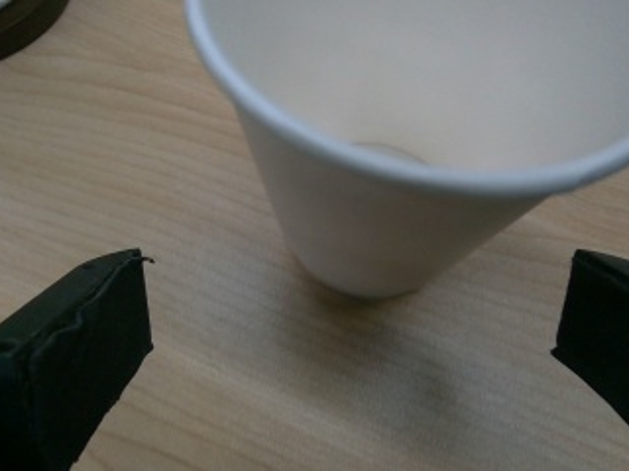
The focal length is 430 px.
<question>Give me the range from the camera to the cup near x=447, y=148. Roughly is fine. Write numbers in words.</question>
<answer>One hundred thirty-nine millimetres.</answer>
<question>What's the distance from my viewpoint to the surface at x=124, y=234? Roughly is fine. Write numbers in words.</question>
<answer>One hundred fifty-four millimetres.</answer>
<question>depth of the surface at x=350, y=299
Roughly is fine. Write numbers in words.</question>
<answer>One hundred forty-five millimetres.</answer>
<question>If you measured straight from the surface at x=574, y=120 to the cup near x=447, y=148 with a ruler, what would you get? Roughly is fine. Write numbers in words.</question>
<answer>Forty-nine millimetres.</answer>
<question>Which of the surface at x=574, y=120 and the surface at x=113, y=246 is the camera farther from?</question>
<answer>The surface at x=113, y=246.</answer>
